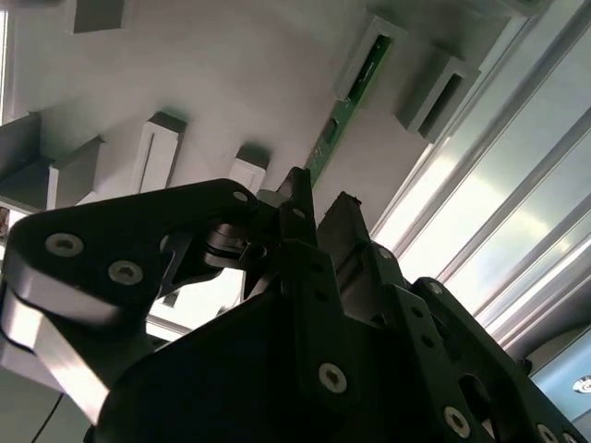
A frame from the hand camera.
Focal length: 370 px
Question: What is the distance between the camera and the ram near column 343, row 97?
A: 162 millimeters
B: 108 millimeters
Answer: A

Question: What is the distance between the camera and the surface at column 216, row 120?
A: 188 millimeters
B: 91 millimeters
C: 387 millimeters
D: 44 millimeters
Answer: A

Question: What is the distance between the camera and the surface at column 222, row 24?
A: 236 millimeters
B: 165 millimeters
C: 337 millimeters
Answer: B

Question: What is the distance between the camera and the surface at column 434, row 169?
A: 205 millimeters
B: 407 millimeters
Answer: A

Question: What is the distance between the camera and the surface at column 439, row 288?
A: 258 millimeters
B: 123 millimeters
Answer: B

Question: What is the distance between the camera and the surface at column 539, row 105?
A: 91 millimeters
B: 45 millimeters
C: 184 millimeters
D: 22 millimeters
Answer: C

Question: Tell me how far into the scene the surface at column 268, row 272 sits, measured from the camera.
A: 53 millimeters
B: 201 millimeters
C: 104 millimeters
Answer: C

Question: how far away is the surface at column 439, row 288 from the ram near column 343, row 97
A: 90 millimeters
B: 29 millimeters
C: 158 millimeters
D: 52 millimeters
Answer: A

